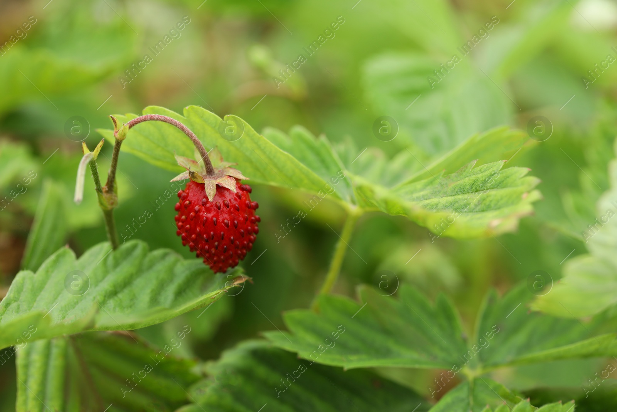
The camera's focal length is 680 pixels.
Question: Estimate how far from the lens the wild strawberry is. Answer in a sentence.
Answer: Along the camera's viewing axis, the wild strawberry is 9.8 cm out.

Question: How far is the strawberry calyx from me, looking through this camera? Answer in a sentence.
Answer: From where the picture was taken, the strawberry calyx is about 9.9 cm away.

Question: depth of the point at (458,339)
Answer in a sentence.
Answer: The distance from the camera to the point at (458,339) is 11.3 cm.

Question: What's the z-distance of the point at (90,291) from the camera? Answer in a sentence.
Answer: From the viewpoint of this photo, the point at (90,291) is 9.8 cm away.

Question: What depth does the camera see the point at (205,118) at? Answer in a sentence.
Answer: In camera coordinates, the point at (205,118) has a depth of 9.8 cm.

Question: Looking at this photo, what's the depth of the point at (47,302)? Answer in a sentence.
Answer: From the viewpoint of this photo, the point at (47,302) is 9.7 cm away.

Question: Roughly how far is the wild strawberry at (216,215) from the strawberry calyx at (207,178) in the actual scene? Answer in a sentence.
Answer: Between the wild strawberry at (216,215) and the strawberry calyx at (207,178), the distance is 0.6 cm.

